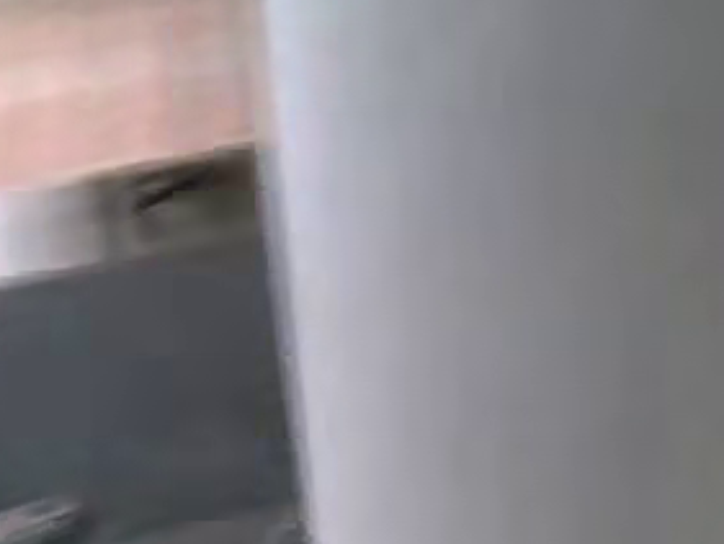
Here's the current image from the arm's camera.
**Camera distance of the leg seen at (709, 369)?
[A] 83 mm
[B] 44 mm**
[B] 44 mm

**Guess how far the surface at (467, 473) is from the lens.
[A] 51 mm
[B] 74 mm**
[A] 51 mm

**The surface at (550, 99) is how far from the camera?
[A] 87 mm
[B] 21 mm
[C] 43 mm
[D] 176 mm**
[C] 43 mm

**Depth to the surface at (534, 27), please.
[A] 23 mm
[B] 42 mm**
[B] 42 mm

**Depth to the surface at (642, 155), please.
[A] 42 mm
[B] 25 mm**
[A] 42 mm

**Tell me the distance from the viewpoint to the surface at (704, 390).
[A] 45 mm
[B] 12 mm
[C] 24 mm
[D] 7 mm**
[A] 45 mm

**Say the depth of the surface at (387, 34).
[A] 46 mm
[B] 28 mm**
[A] 46 mm

